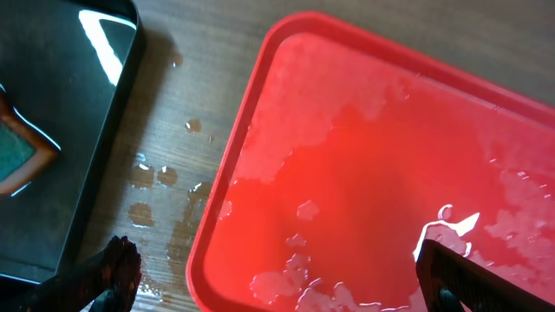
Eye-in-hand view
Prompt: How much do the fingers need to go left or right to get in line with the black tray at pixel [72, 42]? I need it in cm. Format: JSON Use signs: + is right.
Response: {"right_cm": -18.6}

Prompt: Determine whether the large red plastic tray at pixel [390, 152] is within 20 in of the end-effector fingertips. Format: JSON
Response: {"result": true}

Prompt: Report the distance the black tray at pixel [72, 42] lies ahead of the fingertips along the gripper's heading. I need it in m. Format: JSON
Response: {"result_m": 0.200}

